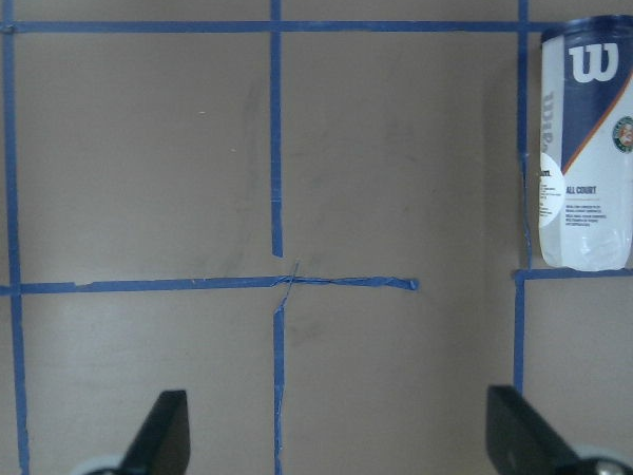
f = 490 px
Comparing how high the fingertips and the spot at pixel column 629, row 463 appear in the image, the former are higher.
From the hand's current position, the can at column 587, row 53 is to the right.
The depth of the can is 404 mm.
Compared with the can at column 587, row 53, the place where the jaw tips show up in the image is lower.
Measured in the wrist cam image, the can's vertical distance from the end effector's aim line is 169 mm up.
